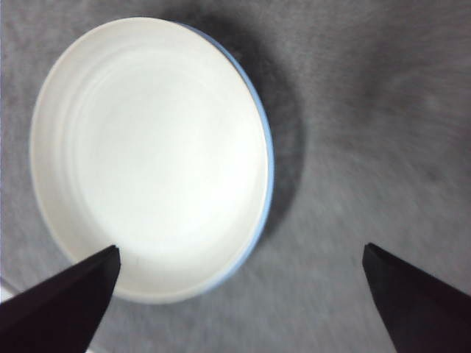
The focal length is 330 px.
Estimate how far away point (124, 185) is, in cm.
27.3
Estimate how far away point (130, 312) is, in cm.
30.4
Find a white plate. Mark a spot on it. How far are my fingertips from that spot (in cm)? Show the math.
Where the fingertips would meet: pixel (244, 255), depth ≈ 12.3 cm
White plate: pixel (151, 150), depth ≈ 25.7 cm
Forward = object depth - fingertip depth = 25.7 - 12.3 = 13.4 cm
Right of the fingertips ≈ -7.1 cm
Down from the fingertips ≈ -4.9 cm
Distance = √(forward² + right² + down²) = √(13.4² + (-7.1)² + (-4.9)²) = 15.9 cm
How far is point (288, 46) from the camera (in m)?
0.210
